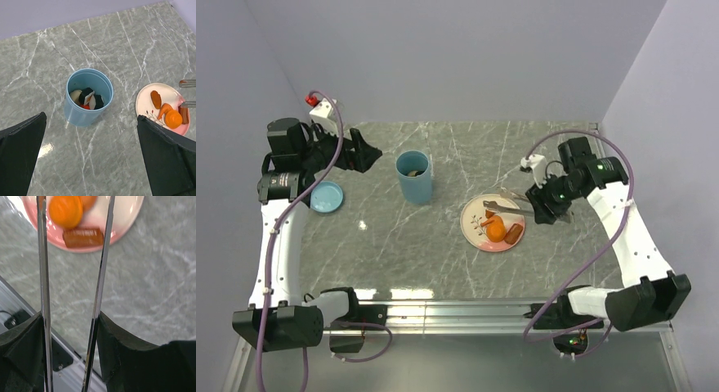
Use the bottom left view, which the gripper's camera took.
How wide is the brown sausage at column 83, row 237, so I know how far to open the claw? Report lengths in inches.
=> 1.4 inches
What is the depth value of the brown sausage at column 83, row 237? Report lengths in inches.
=> 11.3 inches
If you measured the brown sausage at column 83, row 237 with a tape, what would you get along its longest side? Report lengths in inches.
=> 2.9 inches
